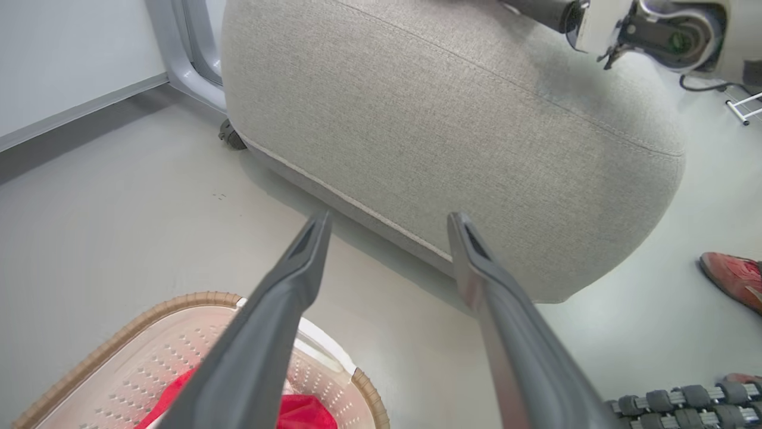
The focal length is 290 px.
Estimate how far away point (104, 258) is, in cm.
38.6
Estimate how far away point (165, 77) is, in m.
0.552
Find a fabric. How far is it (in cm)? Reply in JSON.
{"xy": [421, 106], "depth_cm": 27.9}
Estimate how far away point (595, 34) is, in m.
0.215
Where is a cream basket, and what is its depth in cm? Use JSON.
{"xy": [104, 395], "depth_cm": 21.9}
